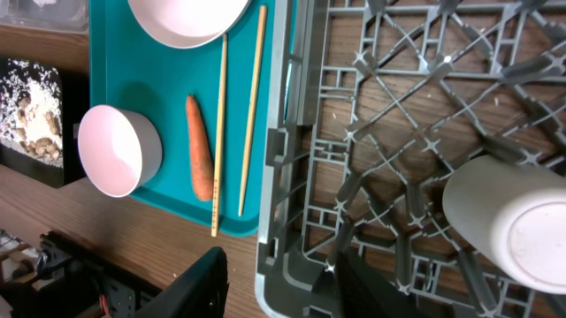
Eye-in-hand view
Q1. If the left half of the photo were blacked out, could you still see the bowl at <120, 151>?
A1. no

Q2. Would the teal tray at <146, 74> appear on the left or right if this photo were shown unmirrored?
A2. left

